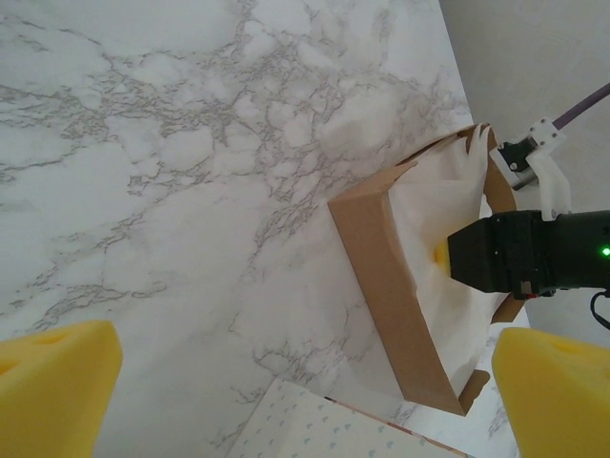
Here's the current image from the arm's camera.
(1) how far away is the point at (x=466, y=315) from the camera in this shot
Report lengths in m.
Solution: 0.358
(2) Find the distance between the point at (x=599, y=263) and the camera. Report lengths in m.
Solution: 0.247
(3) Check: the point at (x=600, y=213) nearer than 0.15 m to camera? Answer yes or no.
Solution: No
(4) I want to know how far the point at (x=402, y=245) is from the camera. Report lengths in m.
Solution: 0.302
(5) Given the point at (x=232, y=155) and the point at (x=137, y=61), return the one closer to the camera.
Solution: point at (x=137, y=61)
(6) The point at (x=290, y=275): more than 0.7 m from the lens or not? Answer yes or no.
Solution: No
